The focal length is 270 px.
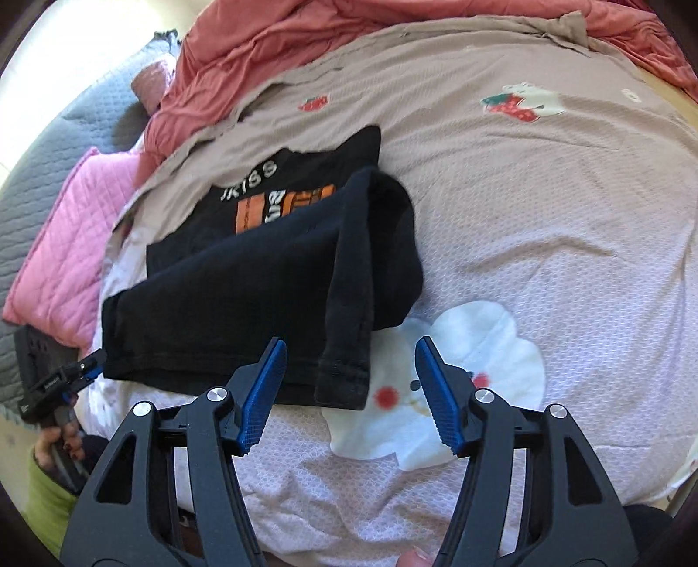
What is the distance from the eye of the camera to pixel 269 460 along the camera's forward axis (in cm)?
16.0

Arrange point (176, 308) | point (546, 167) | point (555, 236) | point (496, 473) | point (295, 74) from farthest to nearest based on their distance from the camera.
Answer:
point (295, 74) → point (176, 308) → point (546, 167) → point (555, 236) → point (496, 473)

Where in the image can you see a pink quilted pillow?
[73,244]

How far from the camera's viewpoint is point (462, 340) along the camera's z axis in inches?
5.73

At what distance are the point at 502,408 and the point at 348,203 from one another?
12.3 cm

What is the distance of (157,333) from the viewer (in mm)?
226

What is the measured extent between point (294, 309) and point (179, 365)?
157mm

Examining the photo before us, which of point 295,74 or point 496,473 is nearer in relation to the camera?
point 496,473

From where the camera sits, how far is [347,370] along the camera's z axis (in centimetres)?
12.8

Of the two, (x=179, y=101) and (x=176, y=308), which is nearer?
(x=176, y=308)

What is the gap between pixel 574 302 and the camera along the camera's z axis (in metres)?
0.120

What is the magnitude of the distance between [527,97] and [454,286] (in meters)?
0.241

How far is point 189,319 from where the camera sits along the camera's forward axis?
0.203 meters

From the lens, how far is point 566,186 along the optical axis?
0.151 metres

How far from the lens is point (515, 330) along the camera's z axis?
130 millimetres

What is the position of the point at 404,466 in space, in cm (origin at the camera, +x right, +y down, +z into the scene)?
(3.3, 10.9, 12.5)

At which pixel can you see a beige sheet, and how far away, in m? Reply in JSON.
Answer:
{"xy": [545, 209], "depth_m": 0.154}

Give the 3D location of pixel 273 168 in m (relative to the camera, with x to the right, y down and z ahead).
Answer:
(-0.092, -0.136, 0.306)

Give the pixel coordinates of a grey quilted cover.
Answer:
(52, 161)

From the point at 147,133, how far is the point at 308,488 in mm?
969
